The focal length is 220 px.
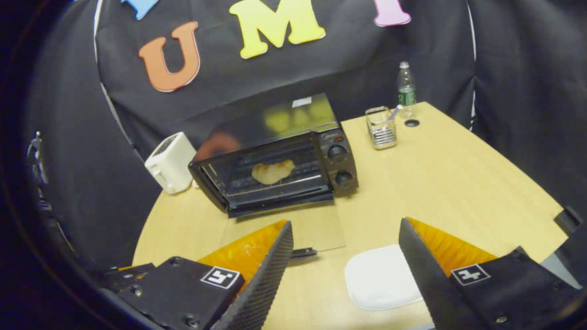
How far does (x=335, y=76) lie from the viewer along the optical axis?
0.798 meters

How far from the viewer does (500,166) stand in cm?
34.4

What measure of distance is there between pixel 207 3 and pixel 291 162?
33.09 inches

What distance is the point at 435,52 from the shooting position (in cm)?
68.2

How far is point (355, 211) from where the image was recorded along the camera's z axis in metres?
0.445

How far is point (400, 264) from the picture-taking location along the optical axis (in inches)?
11.98

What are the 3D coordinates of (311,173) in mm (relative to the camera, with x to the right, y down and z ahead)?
(40, 20, 468)

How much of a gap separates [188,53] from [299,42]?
479 mm

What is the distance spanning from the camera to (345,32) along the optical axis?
27.07 inches

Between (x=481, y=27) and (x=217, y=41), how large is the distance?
122.3 cm

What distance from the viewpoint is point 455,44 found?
2.081ft

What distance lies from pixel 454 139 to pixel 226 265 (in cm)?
66.3

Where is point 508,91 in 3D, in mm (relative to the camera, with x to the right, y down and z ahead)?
(936, -350, 516)

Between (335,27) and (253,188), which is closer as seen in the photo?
(253,188)

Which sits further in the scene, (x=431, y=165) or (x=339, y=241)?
(x=431, y=165)

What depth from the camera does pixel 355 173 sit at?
1.485ft

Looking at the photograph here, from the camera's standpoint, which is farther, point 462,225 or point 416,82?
point 416,82
